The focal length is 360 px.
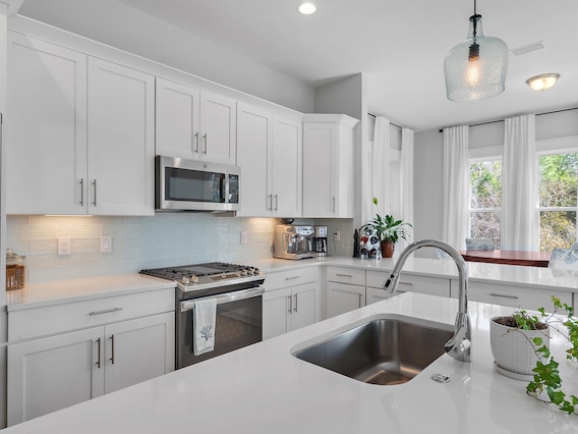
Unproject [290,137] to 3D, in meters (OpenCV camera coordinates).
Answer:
(0.02, -0.80, 3.63)

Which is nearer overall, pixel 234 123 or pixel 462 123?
pixel 234 123

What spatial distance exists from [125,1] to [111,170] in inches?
53.3

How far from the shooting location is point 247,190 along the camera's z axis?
3217 mm

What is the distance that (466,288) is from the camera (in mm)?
1072

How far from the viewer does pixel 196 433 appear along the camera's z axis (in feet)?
2.31

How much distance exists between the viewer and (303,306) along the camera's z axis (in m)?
3.31

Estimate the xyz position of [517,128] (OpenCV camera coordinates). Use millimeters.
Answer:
(3341, -1286, 5270)

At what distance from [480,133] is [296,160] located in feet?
12.1

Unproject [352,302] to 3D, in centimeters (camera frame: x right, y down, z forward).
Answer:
(58, 78, 332)

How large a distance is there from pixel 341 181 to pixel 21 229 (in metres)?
2.71

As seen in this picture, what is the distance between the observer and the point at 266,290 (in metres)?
2.96

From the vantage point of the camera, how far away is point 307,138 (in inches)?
149

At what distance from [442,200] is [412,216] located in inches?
22.4

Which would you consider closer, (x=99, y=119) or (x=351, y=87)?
(x=99, y=119)

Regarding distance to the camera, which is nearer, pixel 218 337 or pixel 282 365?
pixel 282 365

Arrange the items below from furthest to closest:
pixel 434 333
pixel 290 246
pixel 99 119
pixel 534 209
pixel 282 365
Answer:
pixel 534 209, pixel 290 246, pixel 99 119, pixel 434 333, pixel 282 365

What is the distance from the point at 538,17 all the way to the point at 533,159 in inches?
115

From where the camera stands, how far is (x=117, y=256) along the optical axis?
265 centimetres

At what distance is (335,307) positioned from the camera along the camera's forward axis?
3.46 m

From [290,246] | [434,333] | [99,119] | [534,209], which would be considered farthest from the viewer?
[534,209]

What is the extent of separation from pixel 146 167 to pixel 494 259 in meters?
3.71

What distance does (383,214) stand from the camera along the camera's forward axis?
216 inches
